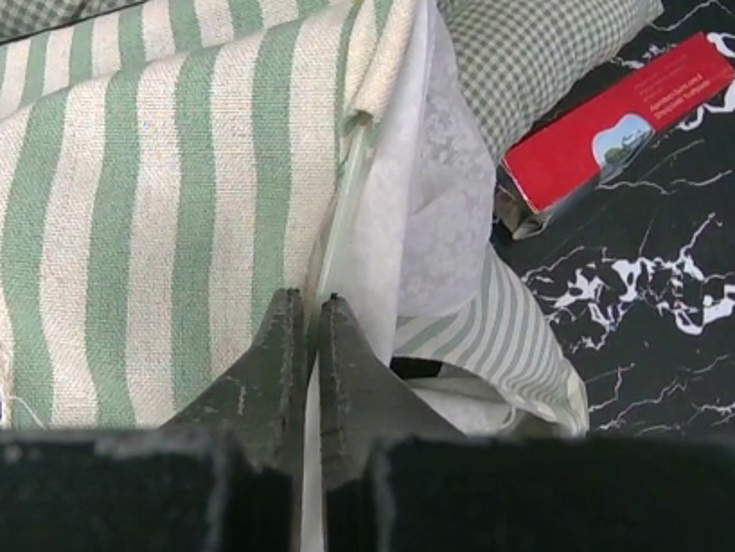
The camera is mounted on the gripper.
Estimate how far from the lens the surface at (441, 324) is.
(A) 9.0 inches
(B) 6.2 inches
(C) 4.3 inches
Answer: A
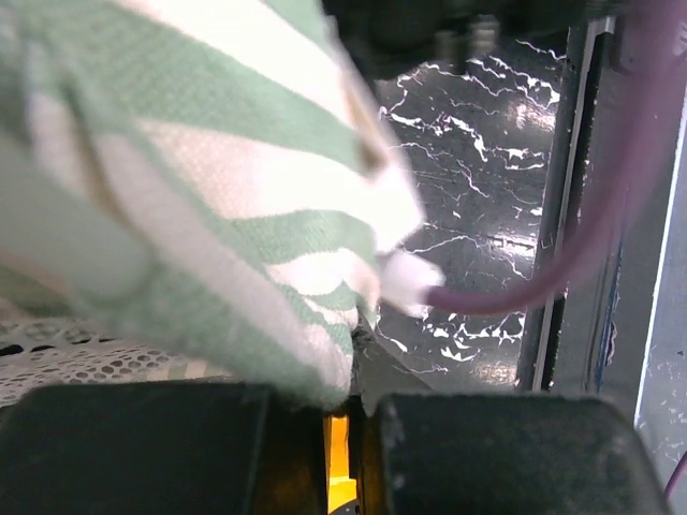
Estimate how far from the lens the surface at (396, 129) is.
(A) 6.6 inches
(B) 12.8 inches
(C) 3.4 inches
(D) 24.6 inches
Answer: B
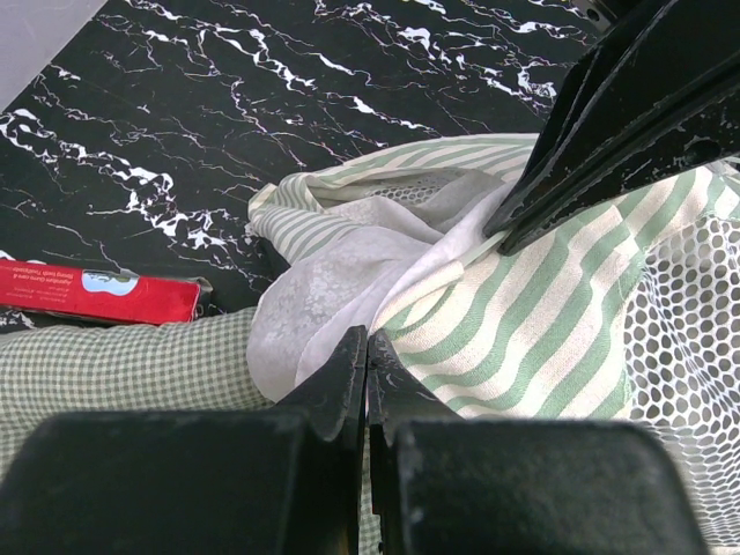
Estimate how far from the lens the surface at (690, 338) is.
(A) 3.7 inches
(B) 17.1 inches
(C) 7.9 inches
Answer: C
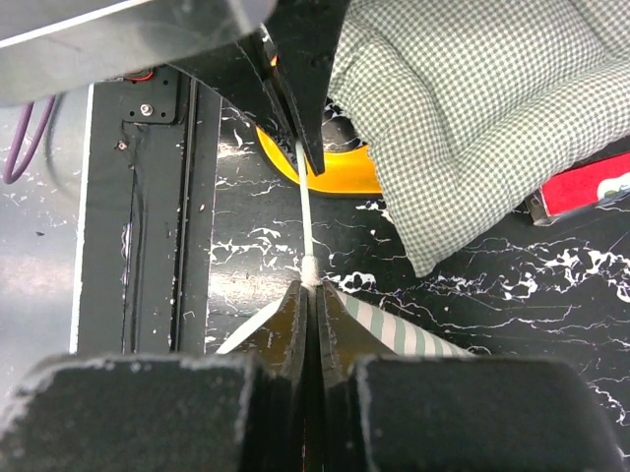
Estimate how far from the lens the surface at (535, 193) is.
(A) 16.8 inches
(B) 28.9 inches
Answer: A
